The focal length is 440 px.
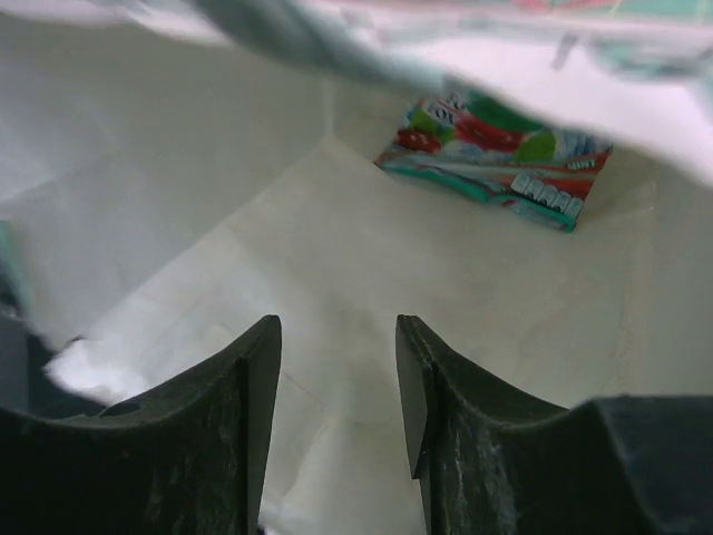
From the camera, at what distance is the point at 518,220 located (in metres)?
0.272

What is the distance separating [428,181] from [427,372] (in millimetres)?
218

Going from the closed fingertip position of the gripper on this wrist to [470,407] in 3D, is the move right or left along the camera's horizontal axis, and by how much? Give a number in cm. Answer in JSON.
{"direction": "right", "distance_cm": 2.5}

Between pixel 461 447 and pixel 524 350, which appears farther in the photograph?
pixel 524 350

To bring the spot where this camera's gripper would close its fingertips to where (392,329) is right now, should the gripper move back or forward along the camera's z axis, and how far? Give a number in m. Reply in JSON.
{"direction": "forward", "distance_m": 0.110}

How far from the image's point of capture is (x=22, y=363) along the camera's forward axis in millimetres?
302

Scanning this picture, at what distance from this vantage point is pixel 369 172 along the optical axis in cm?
31.0

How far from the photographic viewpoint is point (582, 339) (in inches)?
9.28

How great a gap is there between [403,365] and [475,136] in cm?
18.5

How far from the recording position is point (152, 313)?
0.294 metres

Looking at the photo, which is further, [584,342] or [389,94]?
[389,94]

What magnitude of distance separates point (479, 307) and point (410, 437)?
14.5cm

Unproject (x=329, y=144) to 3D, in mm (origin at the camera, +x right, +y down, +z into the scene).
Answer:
(-22, -93, 327)

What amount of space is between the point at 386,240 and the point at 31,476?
0.830 feet

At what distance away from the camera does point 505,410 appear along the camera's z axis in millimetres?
70

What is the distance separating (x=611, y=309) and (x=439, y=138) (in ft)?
0.475

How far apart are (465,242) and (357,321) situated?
83mm

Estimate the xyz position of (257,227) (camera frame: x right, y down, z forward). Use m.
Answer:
(-0.071, -0.029, 0.310)

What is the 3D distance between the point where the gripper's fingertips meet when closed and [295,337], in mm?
127

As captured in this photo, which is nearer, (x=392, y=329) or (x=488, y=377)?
(x=488, y=377)

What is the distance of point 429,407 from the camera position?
0.093 meters

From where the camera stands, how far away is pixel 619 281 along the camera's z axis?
0.244 m

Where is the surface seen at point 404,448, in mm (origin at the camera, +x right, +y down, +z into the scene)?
(24, 94, 231)

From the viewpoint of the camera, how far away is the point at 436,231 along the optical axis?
0.280 m

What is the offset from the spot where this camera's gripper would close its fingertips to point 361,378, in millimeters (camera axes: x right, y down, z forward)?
(8, 44, 102)

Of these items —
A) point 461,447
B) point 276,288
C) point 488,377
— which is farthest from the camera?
point 276,288

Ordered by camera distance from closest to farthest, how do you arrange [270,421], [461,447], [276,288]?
[461,447]
[270,421]
[276,288]
